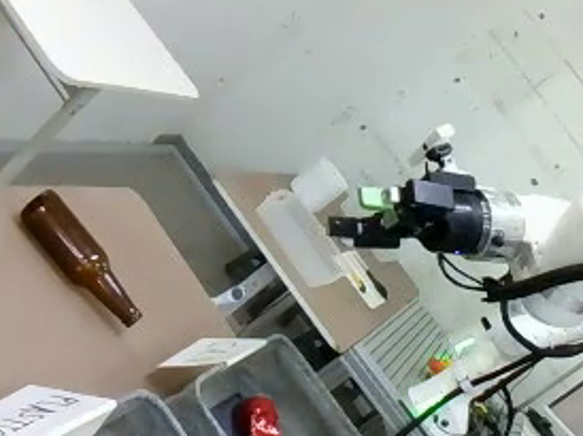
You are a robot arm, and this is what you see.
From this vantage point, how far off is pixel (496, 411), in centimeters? 250.2cm.
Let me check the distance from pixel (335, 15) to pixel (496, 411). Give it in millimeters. 1908mm.
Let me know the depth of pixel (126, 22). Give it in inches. 69.0in.
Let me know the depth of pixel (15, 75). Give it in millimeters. 2347mm.
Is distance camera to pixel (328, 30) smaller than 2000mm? No.
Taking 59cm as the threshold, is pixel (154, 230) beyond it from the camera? Yes.
